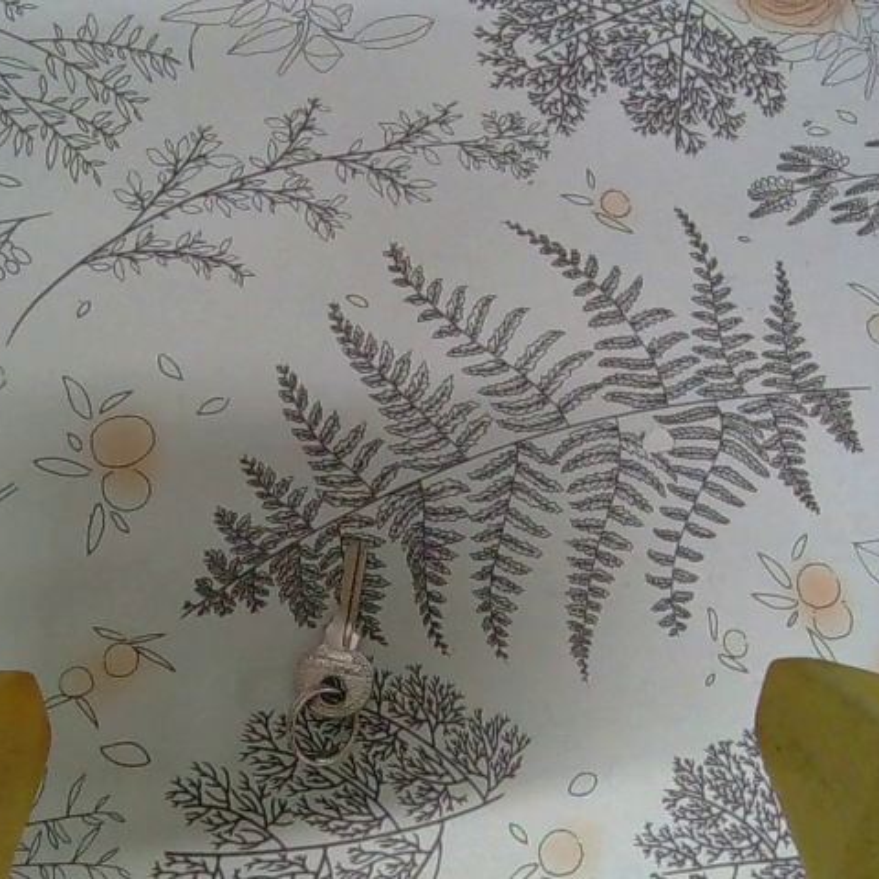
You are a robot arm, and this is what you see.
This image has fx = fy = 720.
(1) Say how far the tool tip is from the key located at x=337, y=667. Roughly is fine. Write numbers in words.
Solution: Fifty-three millimetres.
